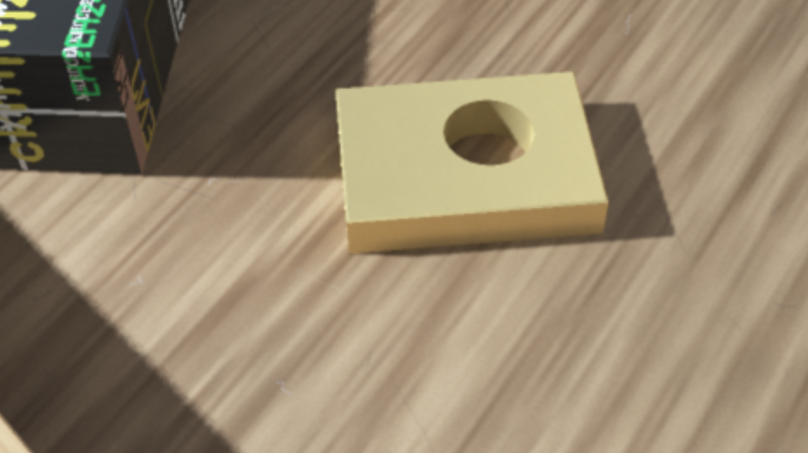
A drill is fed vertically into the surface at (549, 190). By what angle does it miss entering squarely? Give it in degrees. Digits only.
0
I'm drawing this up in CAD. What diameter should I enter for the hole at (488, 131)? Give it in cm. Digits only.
2.2
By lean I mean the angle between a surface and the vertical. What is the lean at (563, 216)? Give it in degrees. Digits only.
0
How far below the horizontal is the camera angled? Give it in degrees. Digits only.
51
